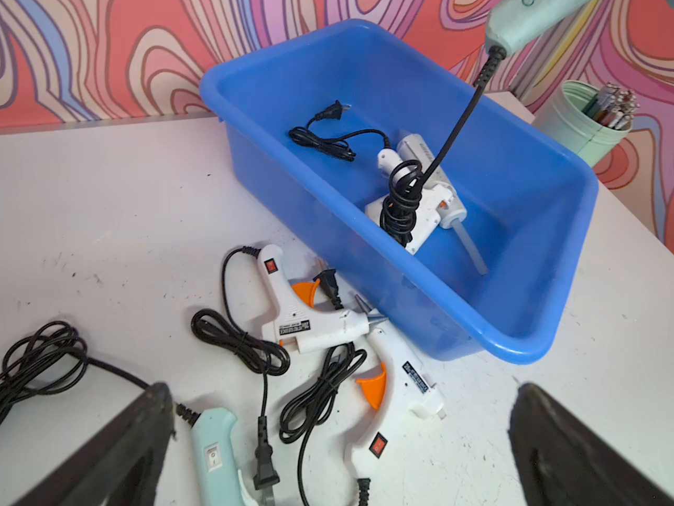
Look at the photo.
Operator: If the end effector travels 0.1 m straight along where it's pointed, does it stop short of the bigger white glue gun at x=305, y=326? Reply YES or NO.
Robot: YES
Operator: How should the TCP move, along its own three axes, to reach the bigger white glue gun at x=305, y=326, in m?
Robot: 0.033 m to the left, then 0.159 m down, then 0.186 m forward
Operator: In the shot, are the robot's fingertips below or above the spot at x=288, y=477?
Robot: above
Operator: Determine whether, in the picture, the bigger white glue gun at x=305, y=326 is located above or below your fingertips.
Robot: above
